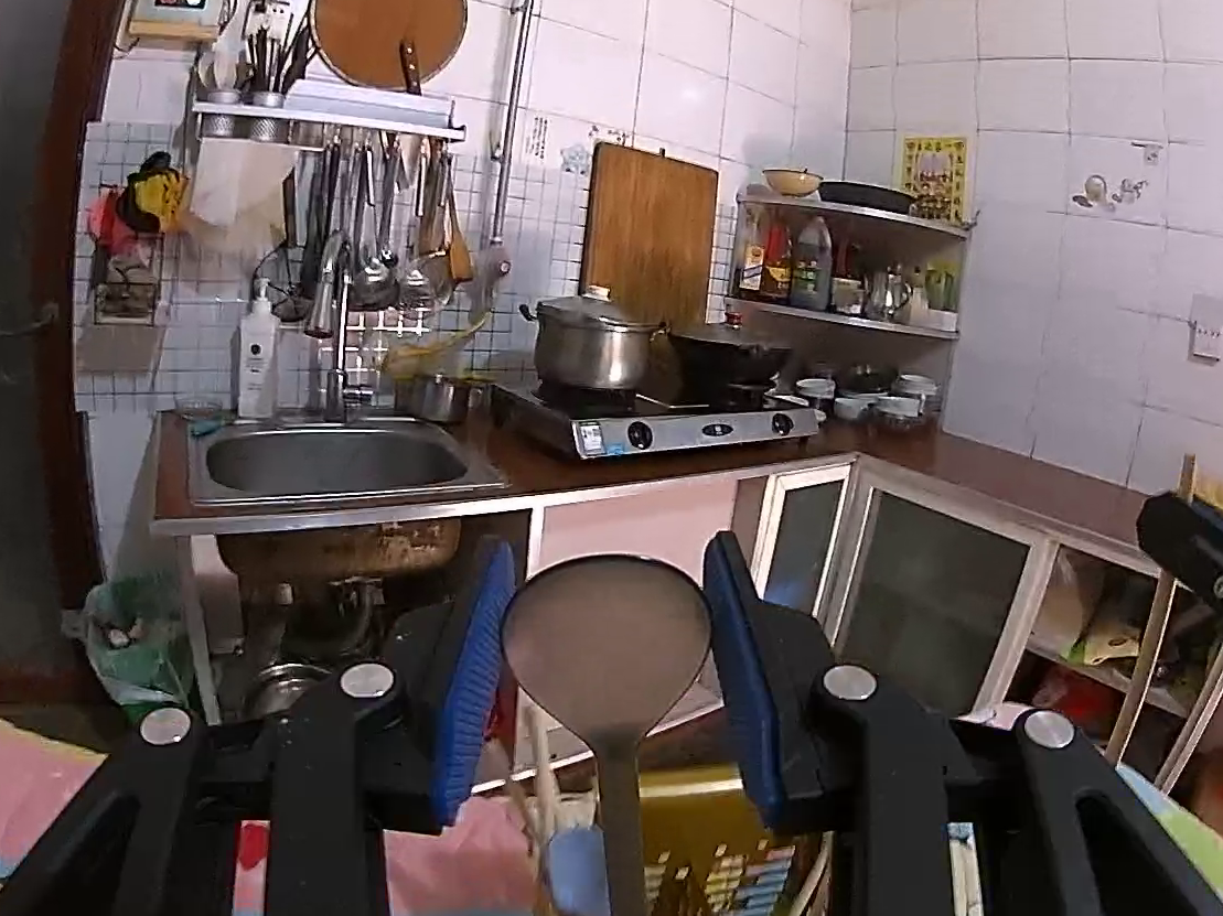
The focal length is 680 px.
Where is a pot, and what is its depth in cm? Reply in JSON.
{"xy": [590, 345], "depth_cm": 135.7}
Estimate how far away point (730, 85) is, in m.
1.932
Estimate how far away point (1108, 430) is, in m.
1.560
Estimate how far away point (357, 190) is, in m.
1.315
